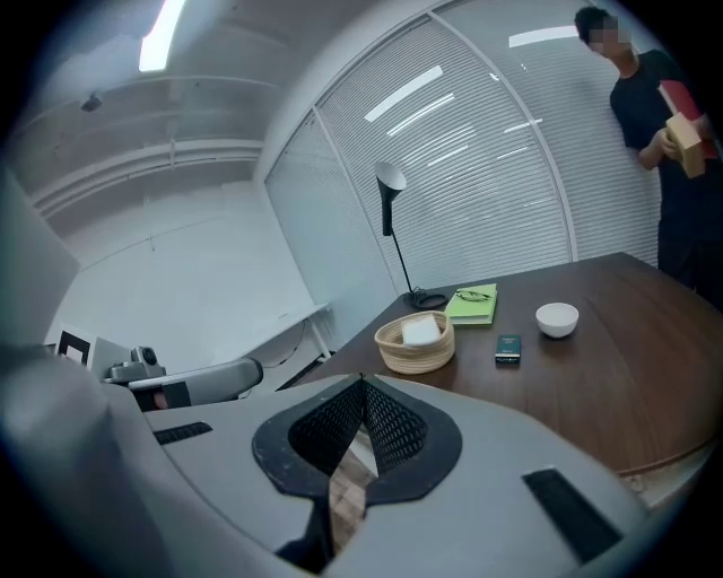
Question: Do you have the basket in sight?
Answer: Yes.

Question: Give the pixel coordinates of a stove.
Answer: Not in the image.

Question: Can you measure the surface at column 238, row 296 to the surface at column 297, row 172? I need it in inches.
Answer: 51.5 in.

